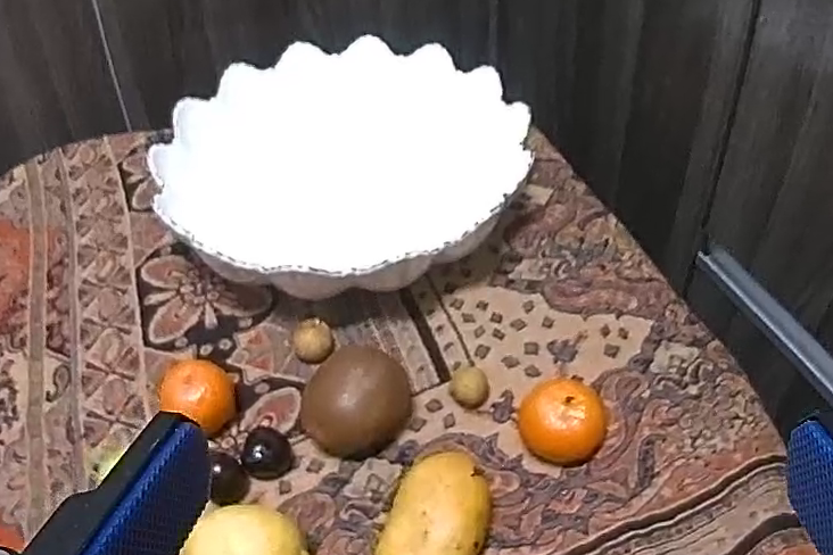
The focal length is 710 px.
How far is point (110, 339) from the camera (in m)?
0.427
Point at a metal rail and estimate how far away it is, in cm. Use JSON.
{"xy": [807, 350], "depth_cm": 52.3}
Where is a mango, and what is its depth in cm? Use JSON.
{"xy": [434, 521], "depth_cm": 31.4}
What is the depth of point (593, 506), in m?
0.352
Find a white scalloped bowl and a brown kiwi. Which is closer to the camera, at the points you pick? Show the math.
White scalloped bowl: at (340, 203), depth ≈ 53.3 cm
Brown kiwi: at (357, 402), depth ≈ 35.8 cm
Compare the depths: 35.8 < 53.3
Closer: brown kiwi
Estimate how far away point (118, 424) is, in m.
0.375
